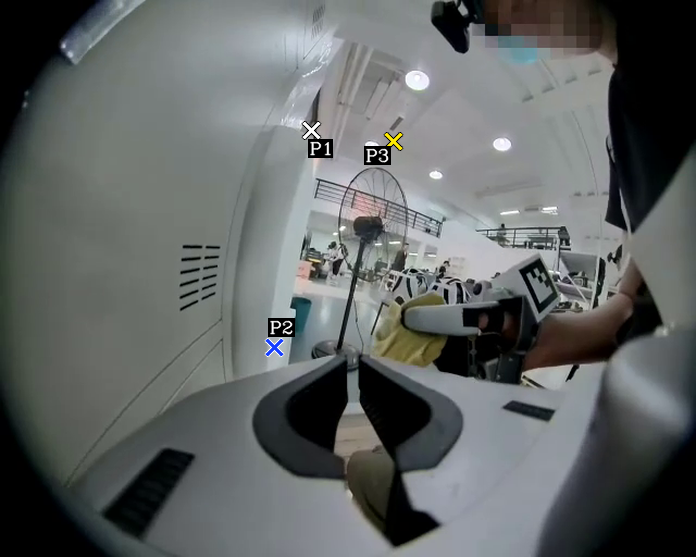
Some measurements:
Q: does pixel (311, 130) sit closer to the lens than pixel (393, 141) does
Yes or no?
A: Yes.
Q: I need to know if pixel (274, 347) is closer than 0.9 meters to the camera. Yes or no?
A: Yes.
